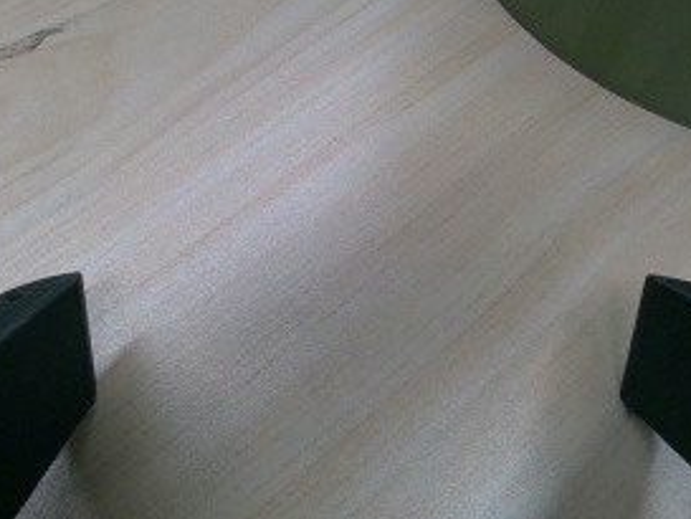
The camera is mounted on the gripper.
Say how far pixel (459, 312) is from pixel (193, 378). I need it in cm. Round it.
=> 5 cm
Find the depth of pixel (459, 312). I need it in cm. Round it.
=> 11 cm
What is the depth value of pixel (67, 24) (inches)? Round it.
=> 5 in
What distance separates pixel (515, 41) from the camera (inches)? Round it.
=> 6 in
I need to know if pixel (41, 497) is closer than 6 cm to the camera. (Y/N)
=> N
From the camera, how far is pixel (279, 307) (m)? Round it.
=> 0.11 m
